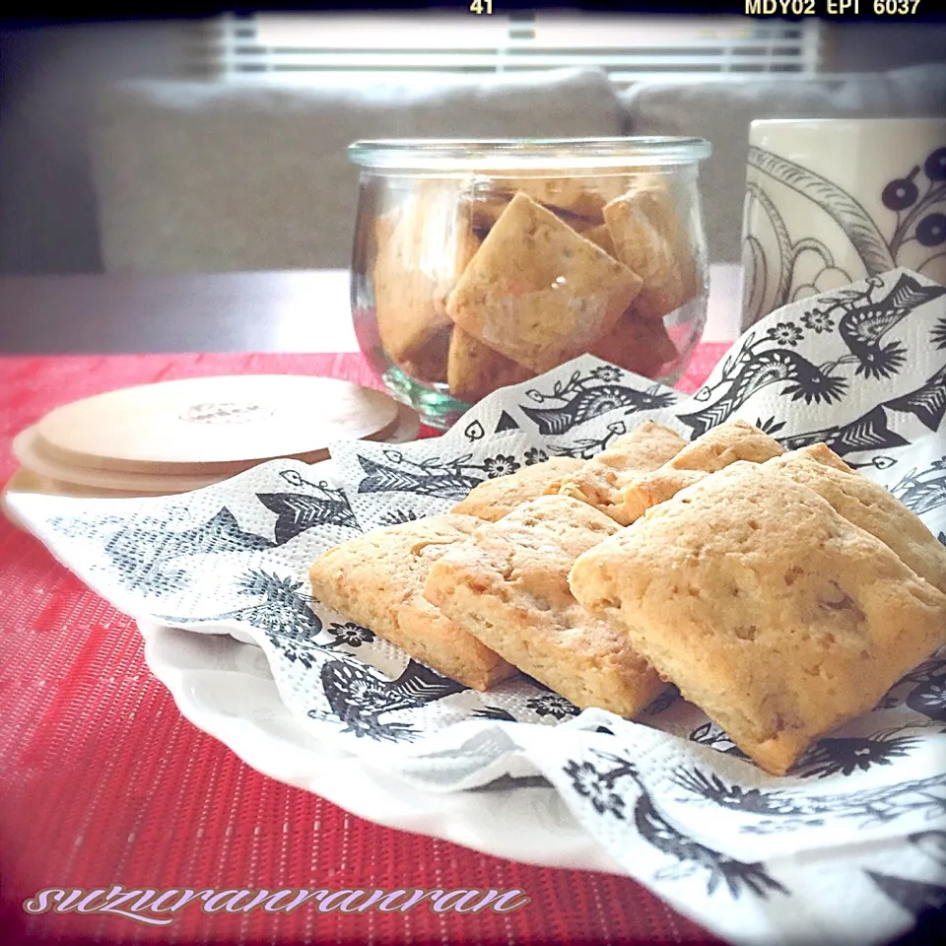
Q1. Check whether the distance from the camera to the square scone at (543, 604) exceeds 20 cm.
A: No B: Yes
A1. B

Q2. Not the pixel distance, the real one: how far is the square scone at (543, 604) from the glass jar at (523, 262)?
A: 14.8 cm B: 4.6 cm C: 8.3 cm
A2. A

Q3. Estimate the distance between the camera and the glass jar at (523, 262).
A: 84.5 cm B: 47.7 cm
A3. B

